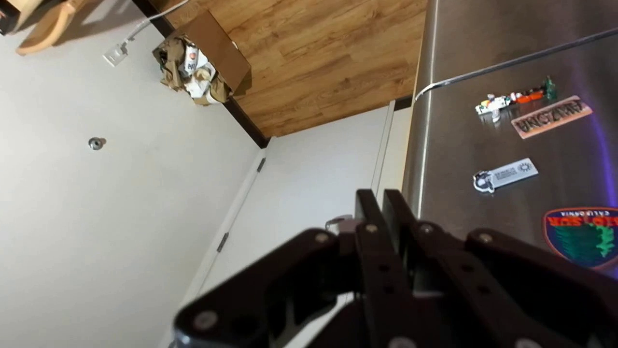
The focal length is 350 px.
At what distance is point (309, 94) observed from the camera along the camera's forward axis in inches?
92.03

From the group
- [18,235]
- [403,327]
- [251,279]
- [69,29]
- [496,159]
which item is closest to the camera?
[403,327]

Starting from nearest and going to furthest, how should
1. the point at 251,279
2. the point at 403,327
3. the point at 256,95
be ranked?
the point at 403,327 → the point at 251,279 → the point at 256,95

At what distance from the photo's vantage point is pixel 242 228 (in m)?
2.24

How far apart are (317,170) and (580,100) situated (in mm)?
1764

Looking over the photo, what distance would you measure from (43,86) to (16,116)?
198 millimetres

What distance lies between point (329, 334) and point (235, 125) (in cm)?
271.3

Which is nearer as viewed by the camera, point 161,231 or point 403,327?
point 403,327

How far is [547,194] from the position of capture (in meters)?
0.42

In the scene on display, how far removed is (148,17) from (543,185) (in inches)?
91.69

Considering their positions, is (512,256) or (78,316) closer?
(512,256)

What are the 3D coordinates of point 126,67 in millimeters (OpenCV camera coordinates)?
(-1077, -624, 2064)

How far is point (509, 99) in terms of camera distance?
0.54 meters

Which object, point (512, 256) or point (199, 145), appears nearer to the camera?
point (512, 256)

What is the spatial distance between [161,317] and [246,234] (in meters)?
0.63

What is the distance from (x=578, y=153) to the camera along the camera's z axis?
43.0cm

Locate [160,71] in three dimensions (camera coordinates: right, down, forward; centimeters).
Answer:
(-96.0, -65.1, 224.3)

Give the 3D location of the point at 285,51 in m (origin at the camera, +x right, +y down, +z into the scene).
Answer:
(-0.157, -0.732, 2.113)

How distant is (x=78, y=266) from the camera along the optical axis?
1.66 metres

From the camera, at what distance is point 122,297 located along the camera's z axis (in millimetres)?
1783

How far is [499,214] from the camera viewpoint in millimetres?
431

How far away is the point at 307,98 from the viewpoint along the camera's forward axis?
2375 millimetres

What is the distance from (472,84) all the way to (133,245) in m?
1.84
